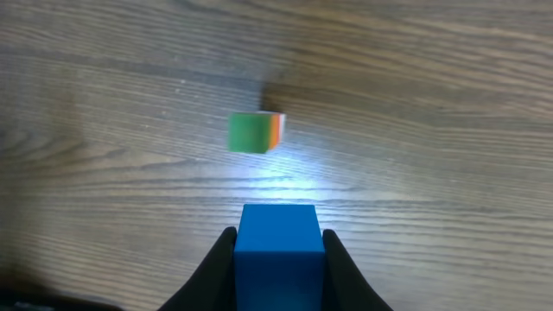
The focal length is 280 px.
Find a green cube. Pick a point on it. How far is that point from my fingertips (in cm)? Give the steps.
Where the fingertips would meet: at (276, 245), depth: about 9.9 cm
Green cube: at (252, 133), depth: about 18.5 cm
Forward = object depth - fingertip depth = 18.5 - 9.9 = 8.6 cm
Right of the fingertips: about -1.5 cm
Down from the fingertips: about -4.7 cm
Distance = sqrt(forward^2 + right^2 + down^2) = sqrt(8.6^2 + (-1.5)^2 + (-4.7)^2) = 9.9 cm
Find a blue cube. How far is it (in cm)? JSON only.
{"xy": [278, 250], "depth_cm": 7.9}
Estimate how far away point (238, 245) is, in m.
0.08
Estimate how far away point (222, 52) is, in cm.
27.9
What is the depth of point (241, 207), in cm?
30.5
